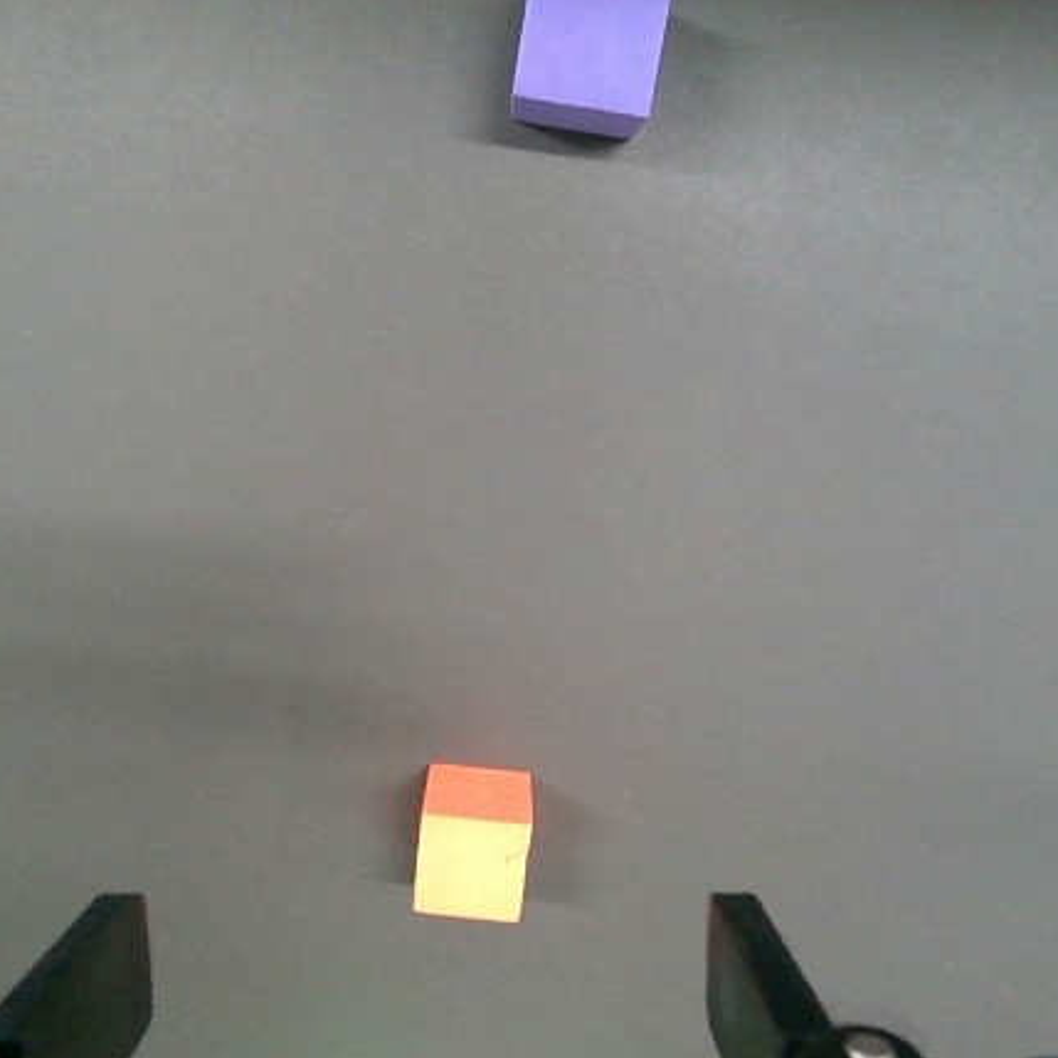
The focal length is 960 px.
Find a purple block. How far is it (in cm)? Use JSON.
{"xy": [595, 65], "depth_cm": 41.8}
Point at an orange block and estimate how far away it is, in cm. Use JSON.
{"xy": [477, 839], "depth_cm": 51.8}
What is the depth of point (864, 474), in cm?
51.6
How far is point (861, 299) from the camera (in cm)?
49.1
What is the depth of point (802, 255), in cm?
48.6
